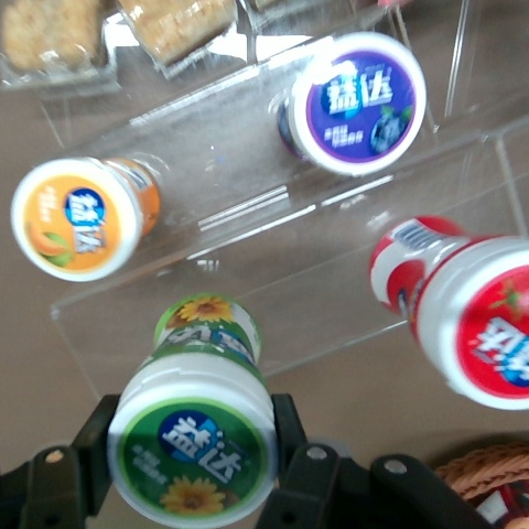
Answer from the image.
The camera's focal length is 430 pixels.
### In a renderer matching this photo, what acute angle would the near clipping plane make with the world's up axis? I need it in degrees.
76

